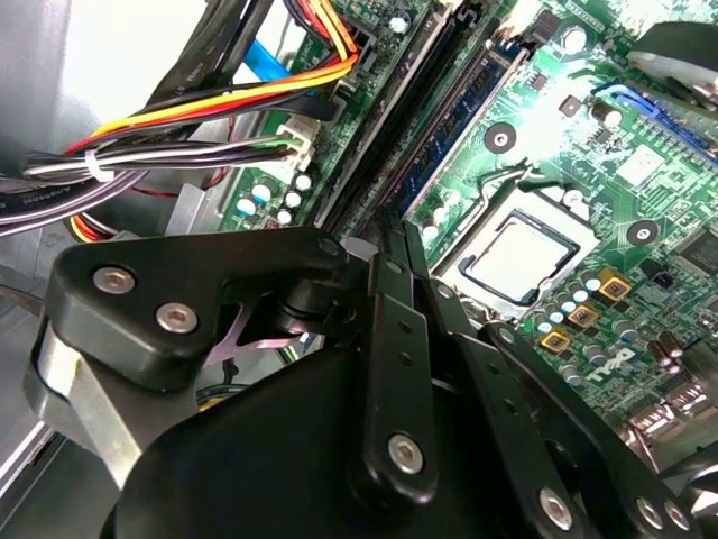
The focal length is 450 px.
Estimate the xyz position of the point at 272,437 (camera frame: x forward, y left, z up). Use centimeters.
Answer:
(6.5, 1.3, -2.5)

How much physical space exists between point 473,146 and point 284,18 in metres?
0.084

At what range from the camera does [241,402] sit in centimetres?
6.9

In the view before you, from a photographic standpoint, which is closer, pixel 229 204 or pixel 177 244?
pixel 177 244

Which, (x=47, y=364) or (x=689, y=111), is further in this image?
(x=689, y=111)

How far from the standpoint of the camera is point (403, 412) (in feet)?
0.235

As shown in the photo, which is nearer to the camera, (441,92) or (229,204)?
(441,92)

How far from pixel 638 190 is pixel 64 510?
29.0cm

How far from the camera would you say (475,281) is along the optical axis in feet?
0.654

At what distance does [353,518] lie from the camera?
0.060 m

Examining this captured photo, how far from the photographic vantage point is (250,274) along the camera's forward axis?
0.314ft

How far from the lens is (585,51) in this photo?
0.495 ft

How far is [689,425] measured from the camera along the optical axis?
0.753 ft

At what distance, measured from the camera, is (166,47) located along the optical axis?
0.178m

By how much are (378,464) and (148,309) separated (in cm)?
4.4

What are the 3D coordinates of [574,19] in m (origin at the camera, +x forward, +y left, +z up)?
(0.146, -0.072, 0.082)

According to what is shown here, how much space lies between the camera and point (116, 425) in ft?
0.221

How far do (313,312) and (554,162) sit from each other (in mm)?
118

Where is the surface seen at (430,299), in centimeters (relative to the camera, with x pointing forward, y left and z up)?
(12.6, -2.1, -0.9)

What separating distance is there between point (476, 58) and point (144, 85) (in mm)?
136

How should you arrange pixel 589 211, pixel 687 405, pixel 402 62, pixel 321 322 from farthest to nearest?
pixel 687 405 > pixel 589 211 > pixel 402 62 > pixel 321 322

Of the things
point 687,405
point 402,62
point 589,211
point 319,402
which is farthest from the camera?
point 687,405

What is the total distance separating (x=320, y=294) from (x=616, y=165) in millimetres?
133
